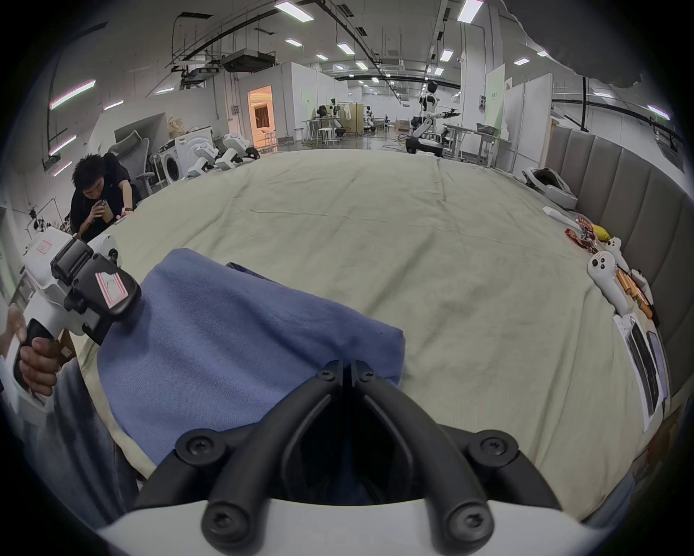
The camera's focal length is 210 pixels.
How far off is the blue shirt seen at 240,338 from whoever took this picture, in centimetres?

12.3 centimetres.

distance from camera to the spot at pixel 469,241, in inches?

9.8 inches.

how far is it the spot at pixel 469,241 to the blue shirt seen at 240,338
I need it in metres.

0.285 metres.

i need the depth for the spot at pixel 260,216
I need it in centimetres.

30.6 centimetres.

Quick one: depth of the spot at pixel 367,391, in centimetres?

7.6 centimetres.

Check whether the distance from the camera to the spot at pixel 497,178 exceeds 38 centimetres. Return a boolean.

True

